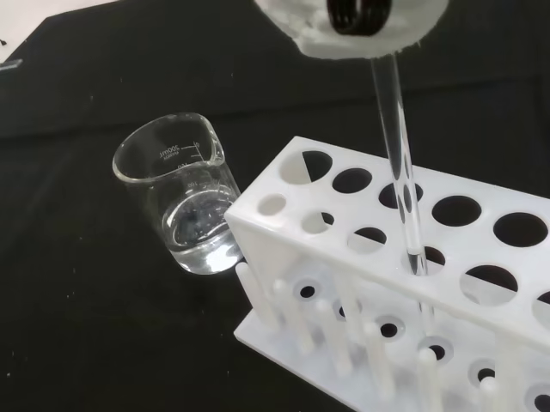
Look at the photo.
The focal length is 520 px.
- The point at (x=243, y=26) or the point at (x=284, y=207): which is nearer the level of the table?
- the point at (x=243, y=26)
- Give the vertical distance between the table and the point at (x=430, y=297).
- around 8.8 cm
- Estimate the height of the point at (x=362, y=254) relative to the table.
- around 8.9 cm
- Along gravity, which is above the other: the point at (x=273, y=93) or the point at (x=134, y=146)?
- the point at (x=134, y=146)
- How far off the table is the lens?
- around 27.9 cm
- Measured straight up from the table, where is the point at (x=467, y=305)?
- around 8.9 cm
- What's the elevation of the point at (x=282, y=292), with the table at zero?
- around 6.3 cm
